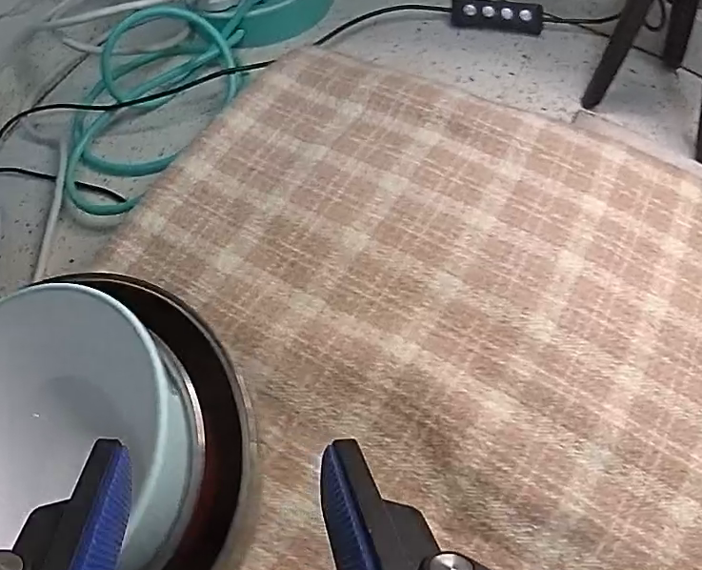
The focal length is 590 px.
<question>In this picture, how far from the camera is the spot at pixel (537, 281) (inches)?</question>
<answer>10.2 in, roughly.</answer>
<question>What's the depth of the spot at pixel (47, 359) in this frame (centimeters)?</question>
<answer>It's roughly 14.9 cm from the lens.</answer>
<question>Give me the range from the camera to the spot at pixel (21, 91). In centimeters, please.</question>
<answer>Looks like 39.9 cm.</answer>
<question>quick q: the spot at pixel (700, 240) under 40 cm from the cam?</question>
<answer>yes</answer>
